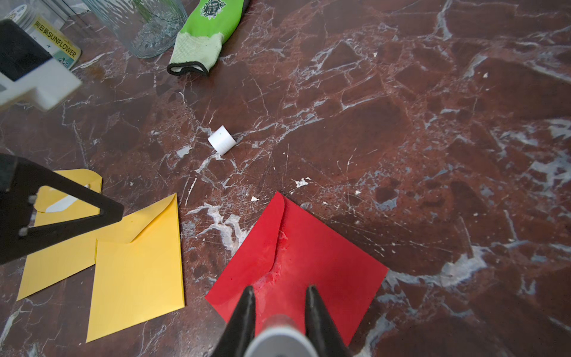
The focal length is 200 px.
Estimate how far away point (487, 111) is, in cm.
17.8
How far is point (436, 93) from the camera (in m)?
0.196
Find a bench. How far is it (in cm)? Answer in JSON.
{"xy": [433, 123], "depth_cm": 18.6}
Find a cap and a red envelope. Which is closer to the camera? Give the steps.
Cap: pixel (222, 140), depth ≈ 21.8 cm
Red envelope: pixel (296, 247), depth ≈ 17.4 cm
Depths: 17.4 < 21.8
Closer to the camera: red envelope
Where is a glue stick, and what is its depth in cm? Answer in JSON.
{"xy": [279, 327], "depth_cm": 7.2}
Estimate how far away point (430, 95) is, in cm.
19.7
